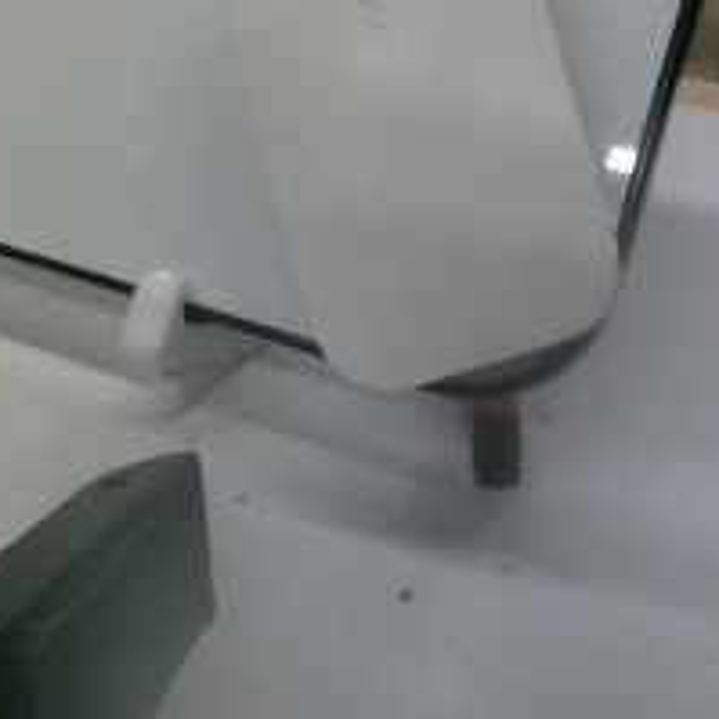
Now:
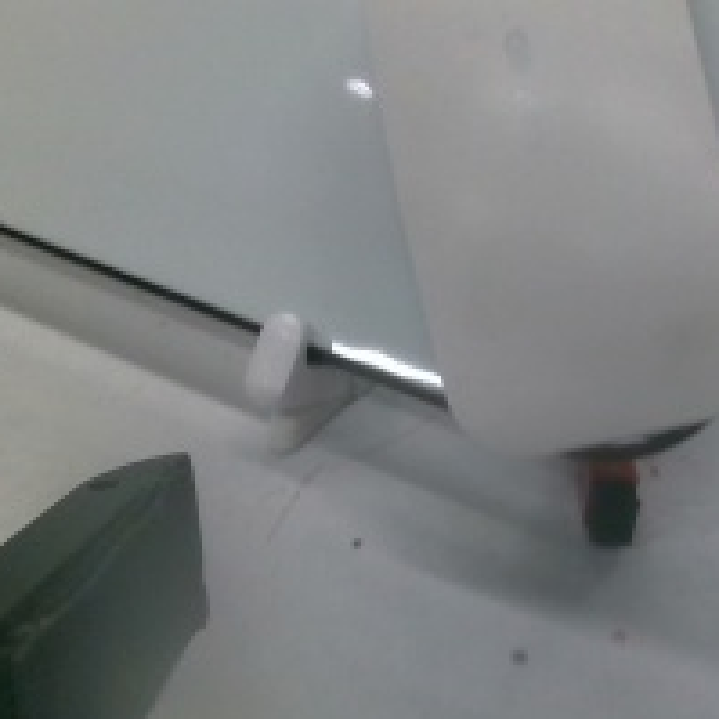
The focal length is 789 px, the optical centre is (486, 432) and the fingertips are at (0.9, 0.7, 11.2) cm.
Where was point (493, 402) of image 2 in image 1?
[361, 337]
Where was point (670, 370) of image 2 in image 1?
[530, 294]
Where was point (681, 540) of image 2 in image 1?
[568, 478]
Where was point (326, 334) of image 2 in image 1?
[203, 291]
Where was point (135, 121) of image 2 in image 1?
out of view
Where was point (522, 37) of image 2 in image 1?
[380, 12]
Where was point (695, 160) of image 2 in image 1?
[549, 106]
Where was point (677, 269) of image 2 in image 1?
[531, 198]
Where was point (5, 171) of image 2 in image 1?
out of view
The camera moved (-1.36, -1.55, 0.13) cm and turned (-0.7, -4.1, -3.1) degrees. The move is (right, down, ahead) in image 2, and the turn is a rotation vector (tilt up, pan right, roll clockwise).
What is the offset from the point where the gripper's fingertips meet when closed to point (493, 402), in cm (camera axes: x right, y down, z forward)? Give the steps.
Same point in image 1: (361, 337)
Lens distortion: small
With the camera's turn undone = (361, 337) rotated by (0.7, 4.1, 3.1) degrees = (424, 323)
Parallax in y = 323 - 402 = -79 px
Pixels from centre = 323 - 432 = -109 px
Depth = (focal length * move down - pixels from centre * move ahead) / parallax = (789 * (-1.55) - (-109) * 0.13) / (-79) = (-1222.95 - (-14.17)) / (-79) = -1208.78 / (-79) = 15.3 cm
Right of the camera = (x - centre x) * depth / focal length = (493 - 486) * 15.3 / 789 = 0.1 cm
Down from the camera = (y - centre y) * depth / focal length = (402 - 432) * 15.3 / 789 = -0.6 cm
Offset = (right, down, depth) - fingertips = (0.1, -0.6, 15.3) - (0.9, 0.7, 11.2) = (-0.8, -1.3, 4.1) cm
Would the fingertips close on that exact spot? no
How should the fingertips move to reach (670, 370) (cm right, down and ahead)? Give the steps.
Same point in image 1: (530, 294)
Lens distortion: small
With the camera's turn undone = (530, 294) rotated by (0.7, 4.1, 3.1) degrees = (595, 287)
Parallax in y = 287 - 370 = -83 px
Pixels from centre = 287 - 432 = -145 px
Depth = (focal length * move down - pixels from centre * move ahead) / parallax = (789 * (-1.55) - (-145) * 0.13) / (-83) = (-1222.95 - (-18.85)) / (-83) = -1204.1 / (-83) = 14.5 cm
Right of the camera = (x - centre x) * depth / focal length = (670 - 486) * 14.5 / 789 = 3.4 cm
Down from the camera = (y - centre y) * depth / focal length = (370 - 432) * 14.5 / 789 = -1.1 cm
Offset = (right, down, depth) - fingertips = (3.4, -1.1, 14.5) - (0.9, 0.7, 11.2) = (2.5, -1.8, 3.3) cm
Would the fingertips close on that exact spot? no
